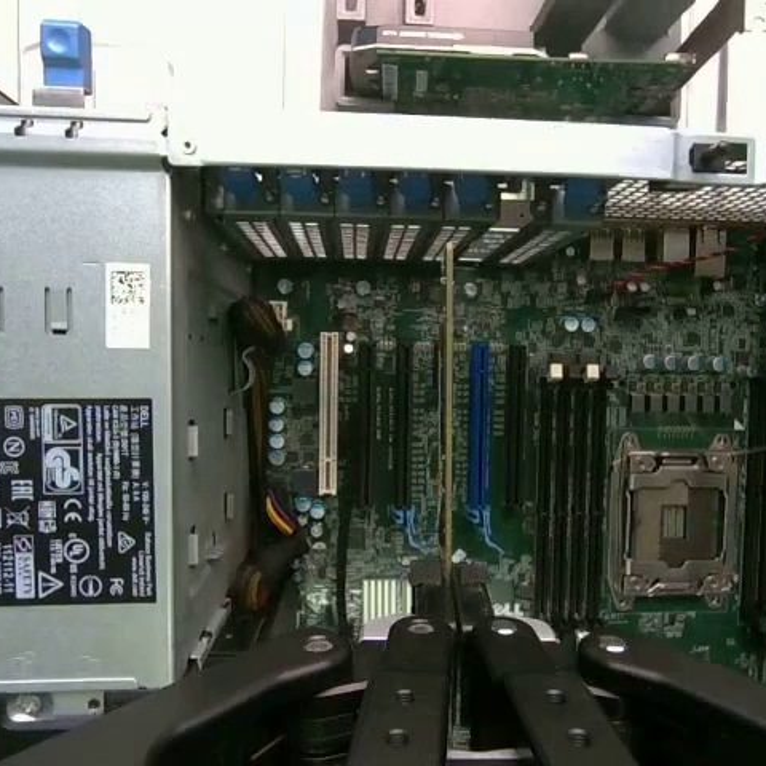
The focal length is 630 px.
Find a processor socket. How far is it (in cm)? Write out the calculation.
Pixel: (672, 498)
Edge pixels: (672, 452), (672, 596)
Size in pixels = 596 - 452 = 144 px
True size ~ 8.3 cm
Distance from the camera = focal length * true size / size in pixels = 630 * 8.3 / 144 = 36.3 cm
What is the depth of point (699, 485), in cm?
35.7
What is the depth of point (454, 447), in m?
0.349
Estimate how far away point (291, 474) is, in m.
0.340
